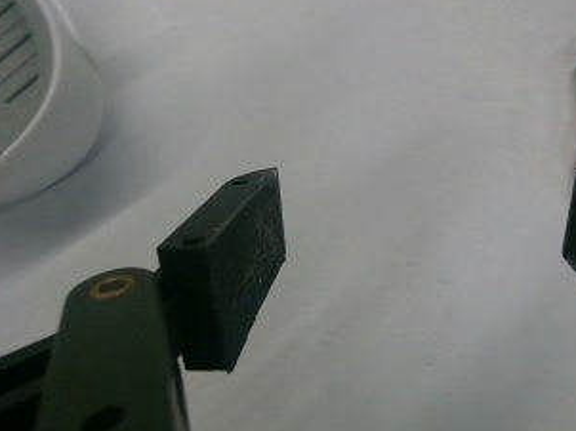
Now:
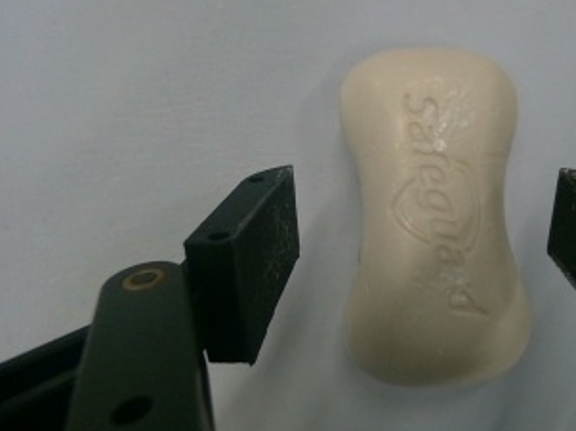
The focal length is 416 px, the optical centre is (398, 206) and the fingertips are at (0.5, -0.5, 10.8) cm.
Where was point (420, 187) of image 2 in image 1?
out of view
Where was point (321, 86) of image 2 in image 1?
[561, 49]
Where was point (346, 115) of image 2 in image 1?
out of view
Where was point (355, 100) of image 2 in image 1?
out of view
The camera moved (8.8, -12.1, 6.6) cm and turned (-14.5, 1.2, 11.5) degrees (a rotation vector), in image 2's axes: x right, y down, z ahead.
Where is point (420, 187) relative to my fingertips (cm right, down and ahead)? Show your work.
Match in image 1: out of view, so can't triangulate
Estimated depth: about 10.6 cm
Right of the camera = (x - centre x) * depth / focal length = (420 - 398) * 10.6 / 416 = 0.6 cm
Down from the camera = (y - centre y) * depth / focal length = (187 - 206) * 10.6 / 416 = -0.5 cm
From the fingertips = (right, down, depth) - fingertips = (0.6, -0.5, 10.6) - (0.5, -0.5, 10.8) = (0.1, 0.0, -0.2) cm
Would the fingertips close on that exact spot? yes
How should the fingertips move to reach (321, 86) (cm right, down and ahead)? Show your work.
Match in image 1: (561, 49)
Lens distortion: small
Without the rotation = (561, 49) rotated by (14.5, -1.2, -11.5) degrees = (524, -120)
Shift in y = -120 - 86 = -206 px
Pixels from centre = -120 - 206 = -326 px
Depth = (focal length * move down - pixels from centre * move ahead) / shift = (416 * (-12.1) - (-326) * 6.6) / (-206) = (-5033.6 - (-2151.6)) / (-206) = -2882 / (-206) = 14.0 cm
Right of the camera = (x - centre x) * depth / focal length = (321 - 398) * 14.0 / 416 = -2.6 cm
Down from the camera = (y - centre y) * depth / focal length = (86 - 206) * 14.0 / 416 = -4.0 cm
From the fingertips = (right, down, depth) - fingertips = (-2.6, -4.0, 14.0) - (0.5, -0.5, 10.8) = (-3.1, -3.5, 3.2) cm
Would the fingertips close on that exact spot? no
